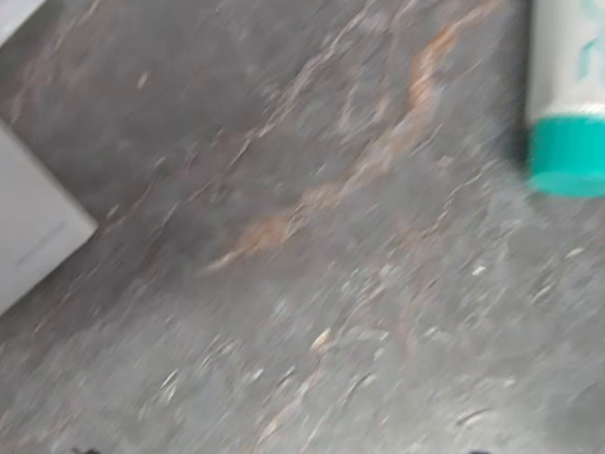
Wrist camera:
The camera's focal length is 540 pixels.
Under 41 cm from the camera, the spot at pixel (340, 167)? (yes/no)
yes

Depth-wise, how much farther is the spot at pixel (547, 209) than the spot at pixel (60, 226)?
Approximately 2.8 cm.

Please determine how far apart the spot at pixel (511, 222) and the spot at pixel (340, 167) are.
Looks like 6.4 cm.

How far from the camera would you say the spot at pixel (511, 222) is?
Its depth is about 19.7 cm.

Tell me the distance from the viewpoint to the spot at pixel (265, 2).
18.7 cm or so.

